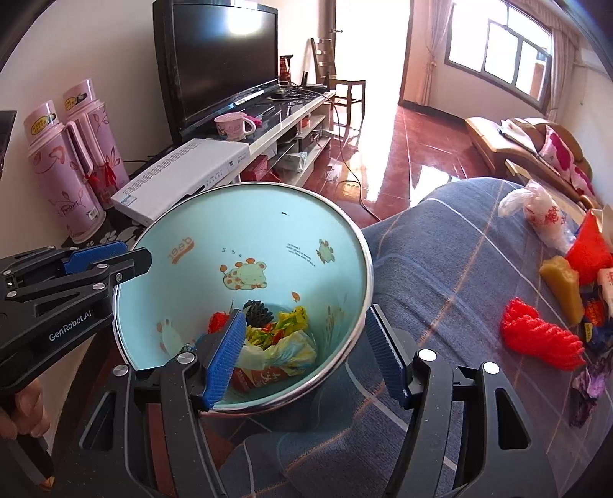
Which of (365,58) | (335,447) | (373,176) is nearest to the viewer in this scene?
(335,447)

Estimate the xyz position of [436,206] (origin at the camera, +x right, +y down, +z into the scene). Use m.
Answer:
(0.131, -0.044, 0.204)

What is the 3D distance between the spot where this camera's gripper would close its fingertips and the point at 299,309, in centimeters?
22.0

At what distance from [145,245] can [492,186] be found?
42.7 cm

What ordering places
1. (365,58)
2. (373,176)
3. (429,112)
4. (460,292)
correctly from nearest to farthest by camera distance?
(460,292), (373,176), (365,58), (429,112)

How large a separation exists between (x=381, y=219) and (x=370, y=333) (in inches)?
43.77

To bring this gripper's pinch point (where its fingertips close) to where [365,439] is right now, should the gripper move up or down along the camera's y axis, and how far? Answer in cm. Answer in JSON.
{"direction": "down", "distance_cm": 5.9}

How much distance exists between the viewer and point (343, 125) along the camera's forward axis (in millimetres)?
1982

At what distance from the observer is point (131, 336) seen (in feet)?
0.474

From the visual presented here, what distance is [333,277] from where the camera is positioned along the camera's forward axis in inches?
9.86

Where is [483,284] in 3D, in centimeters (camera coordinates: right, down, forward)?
(14.3, 2.6, 14.7)

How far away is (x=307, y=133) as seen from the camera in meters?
1.124

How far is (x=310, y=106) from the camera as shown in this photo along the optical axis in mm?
979

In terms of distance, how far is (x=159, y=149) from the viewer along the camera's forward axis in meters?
0.703

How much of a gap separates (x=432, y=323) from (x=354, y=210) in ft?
3.580

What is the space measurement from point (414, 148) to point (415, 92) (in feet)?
5.259

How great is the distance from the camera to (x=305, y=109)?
0.945 m

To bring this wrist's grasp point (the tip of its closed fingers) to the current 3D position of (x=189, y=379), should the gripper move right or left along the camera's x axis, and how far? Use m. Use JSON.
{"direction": "left", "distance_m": 0.040}

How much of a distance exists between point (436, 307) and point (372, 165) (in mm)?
1533

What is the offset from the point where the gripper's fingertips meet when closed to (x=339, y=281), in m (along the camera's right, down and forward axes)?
(0.035, -0.006, 0.107)

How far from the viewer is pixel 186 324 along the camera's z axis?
266mm

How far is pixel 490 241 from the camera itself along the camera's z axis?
0.176 m

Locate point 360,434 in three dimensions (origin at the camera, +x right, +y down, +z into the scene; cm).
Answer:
(2.9, 9.4, 9.2)

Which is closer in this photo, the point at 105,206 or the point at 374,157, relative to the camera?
the point at 105,206

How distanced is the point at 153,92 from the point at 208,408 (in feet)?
3.044

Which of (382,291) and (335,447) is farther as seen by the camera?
(382,291)

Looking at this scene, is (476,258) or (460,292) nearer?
(460,292)
